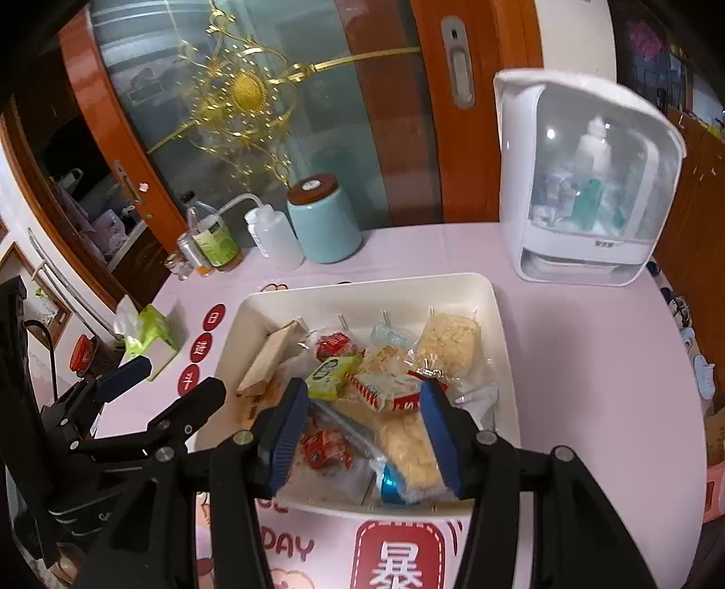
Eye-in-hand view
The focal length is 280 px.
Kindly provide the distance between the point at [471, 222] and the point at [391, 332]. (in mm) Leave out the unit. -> 310
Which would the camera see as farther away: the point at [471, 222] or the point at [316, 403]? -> point at [471, 222]
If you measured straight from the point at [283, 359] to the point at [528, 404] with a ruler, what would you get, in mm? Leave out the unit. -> 299
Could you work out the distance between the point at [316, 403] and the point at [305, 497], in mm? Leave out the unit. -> 114
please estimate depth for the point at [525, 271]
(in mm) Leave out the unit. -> 352
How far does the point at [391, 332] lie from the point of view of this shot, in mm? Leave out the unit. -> 356
